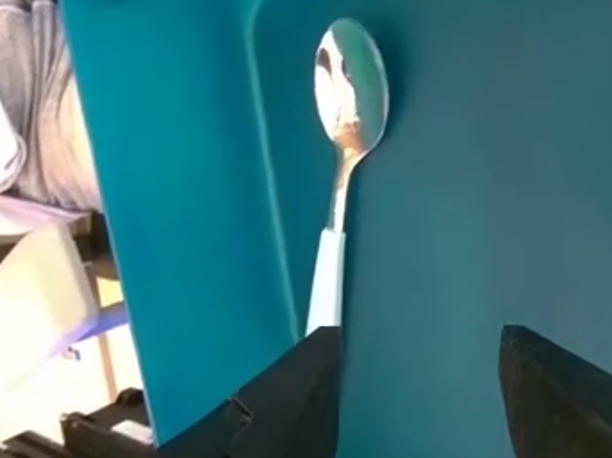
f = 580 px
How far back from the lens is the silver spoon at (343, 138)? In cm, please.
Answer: 19.6
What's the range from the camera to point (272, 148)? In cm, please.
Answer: 22.9
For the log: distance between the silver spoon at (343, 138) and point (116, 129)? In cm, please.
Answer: 7.0
